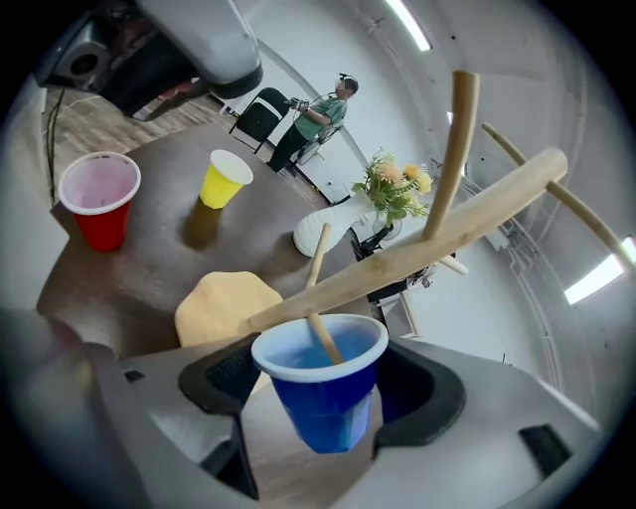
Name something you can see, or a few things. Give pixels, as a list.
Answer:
- blue cup (324, 408)
- red cup (98, 199)

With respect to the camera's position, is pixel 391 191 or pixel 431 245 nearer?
pixel 431 245

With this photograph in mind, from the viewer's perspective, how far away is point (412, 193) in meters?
0.229

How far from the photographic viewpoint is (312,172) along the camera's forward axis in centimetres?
328.3

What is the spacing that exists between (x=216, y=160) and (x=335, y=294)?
0.238 m

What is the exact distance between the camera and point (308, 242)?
1.102ft

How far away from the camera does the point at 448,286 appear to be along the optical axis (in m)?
2.347

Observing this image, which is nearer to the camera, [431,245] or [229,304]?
[431,245]

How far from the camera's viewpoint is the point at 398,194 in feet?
0.785

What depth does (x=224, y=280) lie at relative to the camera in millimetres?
172

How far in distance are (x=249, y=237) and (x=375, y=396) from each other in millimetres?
516

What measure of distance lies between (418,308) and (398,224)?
1.983 m

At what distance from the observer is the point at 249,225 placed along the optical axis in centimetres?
27.3

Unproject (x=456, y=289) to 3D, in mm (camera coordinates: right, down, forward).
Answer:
(2629, 558, 2219)

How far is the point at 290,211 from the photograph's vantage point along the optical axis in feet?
1.432

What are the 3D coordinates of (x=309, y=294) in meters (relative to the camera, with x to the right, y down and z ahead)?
(-0.006, 0.025, 0.108)

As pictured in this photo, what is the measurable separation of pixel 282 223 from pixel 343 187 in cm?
376.9

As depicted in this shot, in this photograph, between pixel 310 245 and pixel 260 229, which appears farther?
pixel 310 245
